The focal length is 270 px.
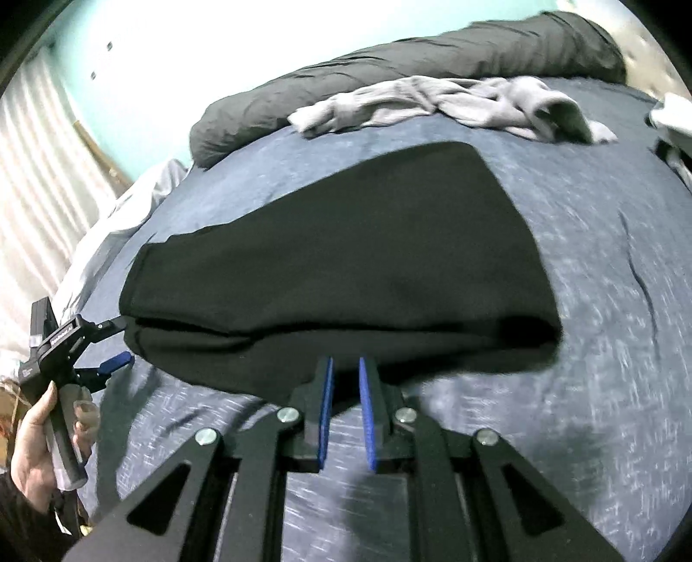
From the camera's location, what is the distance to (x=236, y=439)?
6.6 centimetres

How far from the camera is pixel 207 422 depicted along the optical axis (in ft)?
0.590

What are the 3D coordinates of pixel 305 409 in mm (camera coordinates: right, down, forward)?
(-13, 37, 81)

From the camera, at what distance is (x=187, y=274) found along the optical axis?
245 millimetres

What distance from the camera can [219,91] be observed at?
894mm

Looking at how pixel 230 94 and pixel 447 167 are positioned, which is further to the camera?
pixel 230 94

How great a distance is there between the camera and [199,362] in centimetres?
21.7

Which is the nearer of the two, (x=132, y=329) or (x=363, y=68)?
(x=132, y=329)

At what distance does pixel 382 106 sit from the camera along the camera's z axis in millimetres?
457

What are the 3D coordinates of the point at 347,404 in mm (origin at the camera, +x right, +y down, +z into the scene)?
(2, 67, 157)

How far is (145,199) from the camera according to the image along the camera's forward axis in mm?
917

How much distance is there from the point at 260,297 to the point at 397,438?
0.513 feet

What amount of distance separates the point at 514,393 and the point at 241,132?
3.440ft

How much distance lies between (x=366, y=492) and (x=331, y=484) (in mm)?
21

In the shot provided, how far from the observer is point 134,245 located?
691 mm

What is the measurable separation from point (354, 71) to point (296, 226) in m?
0.775

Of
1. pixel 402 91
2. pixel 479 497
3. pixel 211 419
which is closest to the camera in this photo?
pixel 479 497

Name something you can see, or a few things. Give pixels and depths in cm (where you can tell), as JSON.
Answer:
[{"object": "long dark rolled duvet", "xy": [389, 56]}, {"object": "crumpled grey garment", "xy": [433, 100], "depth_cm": 40.3}]
